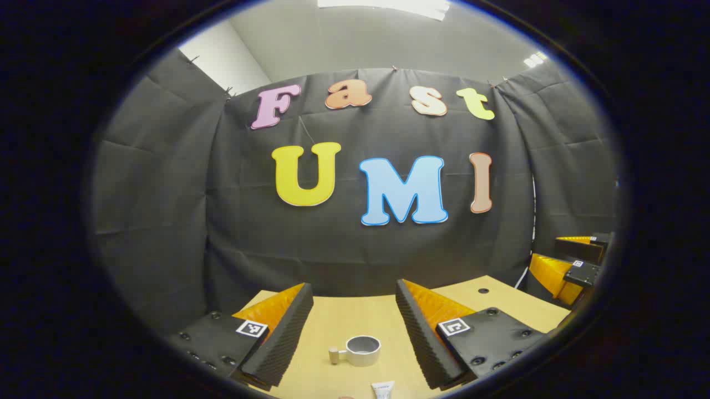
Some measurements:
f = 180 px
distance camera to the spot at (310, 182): 0.856 m
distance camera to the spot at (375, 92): 0.827 m
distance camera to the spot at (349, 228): 0.840 m
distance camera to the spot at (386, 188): 0.798 m
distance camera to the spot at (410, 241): 0.814 m
